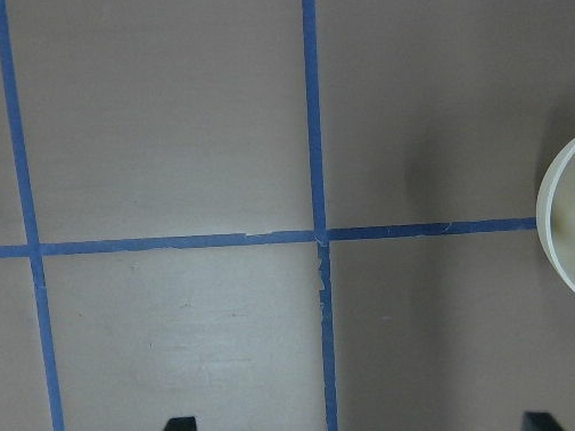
Straight-line distance, the surface at (108,164) to the surface at (139,92): 6 centimeters.
The depth of the surface at (29,82) is 43 centimeters.
The distance between the lens and the surface at (327,248) is 44 centimeters.
The actual distance between the surface at (24,7) and the surface at (298,142) is close to 24 centimeters.
The surface at (327,248) and the surface at (62,422) sit about 28 centimeters from each other.
Along the camera's viewing axis, the surface at (24,7) is 43 centimeters out.
